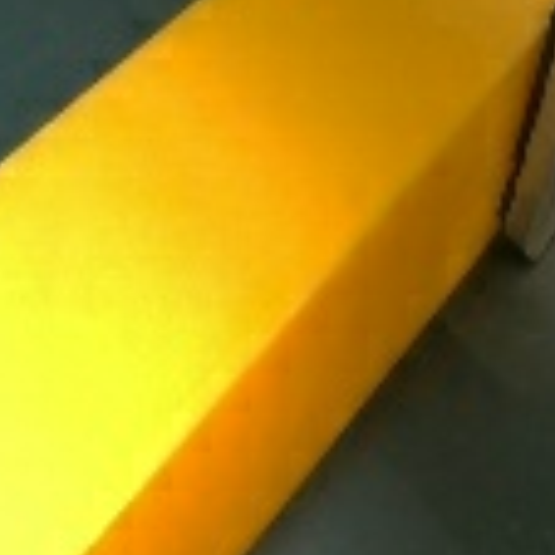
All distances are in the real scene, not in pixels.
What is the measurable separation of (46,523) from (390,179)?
0.046 metres

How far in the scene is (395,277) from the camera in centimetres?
10.0

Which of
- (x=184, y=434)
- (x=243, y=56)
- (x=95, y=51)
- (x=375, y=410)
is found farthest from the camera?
(x=95, y=51)

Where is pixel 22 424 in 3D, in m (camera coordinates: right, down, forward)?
(-0.025, 0.011, 0.078)

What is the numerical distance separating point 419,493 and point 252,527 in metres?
0.025

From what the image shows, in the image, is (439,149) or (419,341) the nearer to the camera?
(439,149)

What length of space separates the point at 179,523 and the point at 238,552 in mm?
23

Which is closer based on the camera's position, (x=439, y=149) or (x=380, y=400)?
(x=439, y=149)

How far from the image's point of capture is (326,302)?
0.087 meters

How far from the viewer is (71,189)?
90 millimetres

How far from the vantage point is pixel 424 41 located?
9.9cm

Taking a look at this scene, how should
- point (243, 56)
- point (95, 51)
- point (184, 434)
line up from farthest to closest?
point (95, 51), point (243, 56), point (184, 434)

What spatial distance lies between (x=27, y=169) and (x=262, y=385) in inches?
1.35

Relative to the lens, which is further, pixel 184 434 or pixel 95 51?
pixel 95 51

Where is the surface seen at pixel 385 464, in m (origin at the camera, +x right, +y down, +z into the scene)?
(0.016, 0.021, 0.115)

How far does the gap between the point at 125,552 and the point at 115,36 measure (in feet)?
0.316

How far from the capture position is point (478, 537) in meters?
0.110

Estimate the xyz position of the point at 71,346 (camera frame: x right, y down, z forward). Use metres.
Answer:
(-0.021, 0.005, 0.082)

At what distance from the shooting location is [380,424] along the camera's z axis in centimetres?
11.8

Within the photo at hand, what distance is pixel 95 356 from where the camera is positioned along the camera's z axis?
81mm

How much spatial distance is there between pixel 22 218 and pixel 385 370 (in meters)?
0.056

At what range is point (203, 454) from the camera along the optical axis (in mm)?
83

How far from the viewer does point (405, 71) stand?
96 millimetres
